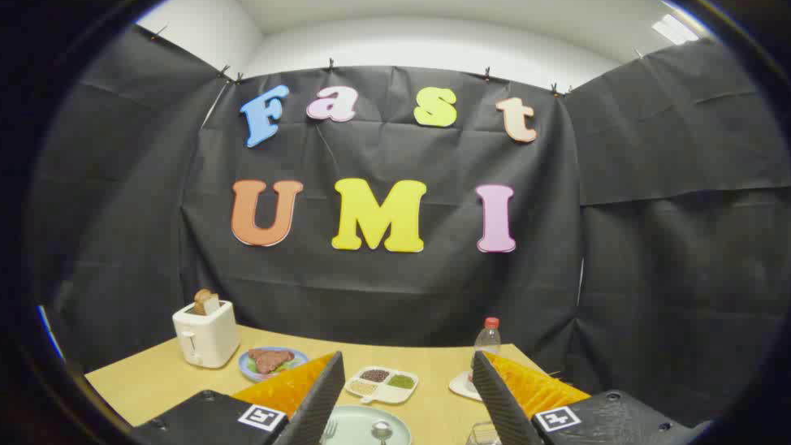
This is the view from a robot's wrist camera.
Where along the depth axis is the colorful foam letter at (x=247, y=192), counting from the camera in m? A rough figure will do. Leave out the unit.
0.89
